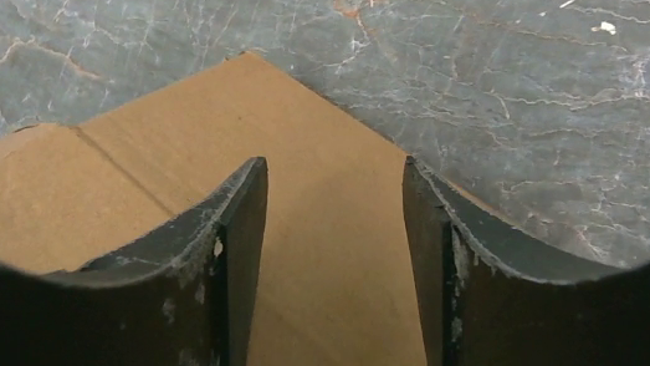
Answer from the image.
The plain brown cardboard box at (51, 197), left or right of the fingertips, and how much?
Best guess: 9.3 centimeters left.
